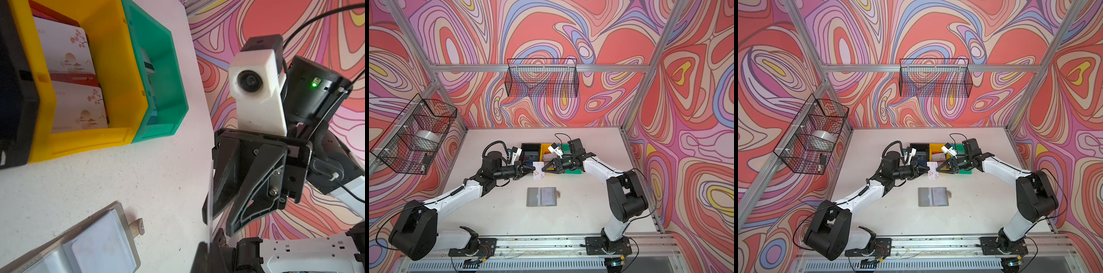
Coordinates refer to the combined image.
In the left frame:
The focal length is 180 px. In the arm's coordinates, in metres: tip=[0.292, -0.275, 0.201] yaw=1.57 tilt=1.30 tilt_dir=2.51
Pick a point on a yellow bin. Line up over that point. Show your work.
Yellow bin: at (116, 67)
Going straight down, the gripper lands at: (25, 250)
Error right in the picture ≈ 0.008 m
Error up in the picture ≈ 0.206 m
Picture right, in the arm's axes = (cos(yaw), sin(yaw)) = (cos(1.57), sin(1.57)) = (0.001, 1.000)
Picture up, in the arm's axes = (-sin(yaw), cos(yaw)) = (-1.000, 0.001)
Move = error right × picture right + error up × picture up = 0.008 × (0.001, 1.000) + 0.206 × (-1.000, 0.001) = (-0.206, 0.008) m
Target = tip + move = (0.292, -0.275) + (-0.206, 0.008) = (0.086, -0.267) m
Distance to move = √((-0.206)² + 0.008²) = 0.206 m
Lined up before moving (within 0.02 m)? 0.206 ≥ 0.02, so no
